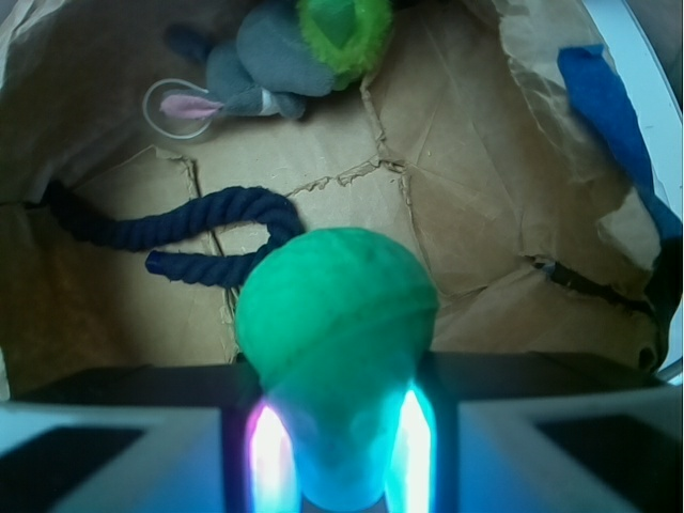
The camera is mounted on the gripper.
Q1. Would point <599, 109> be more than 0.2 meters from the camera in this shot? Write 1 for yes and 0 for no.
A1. 0

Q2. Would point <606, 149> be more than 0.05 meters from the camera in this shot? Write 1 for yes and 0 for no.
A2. 1

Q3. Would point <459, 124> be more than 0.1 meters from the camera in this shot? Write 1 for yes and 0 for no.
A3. 1

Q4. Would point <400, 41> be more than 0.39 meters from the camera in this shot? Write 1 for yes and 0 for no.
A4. 0

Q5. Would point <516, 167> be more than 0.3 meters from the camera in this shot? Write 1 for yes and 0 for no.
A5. 0

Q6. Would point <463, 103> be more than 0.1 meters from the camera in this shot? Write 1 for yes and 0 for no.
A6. 1

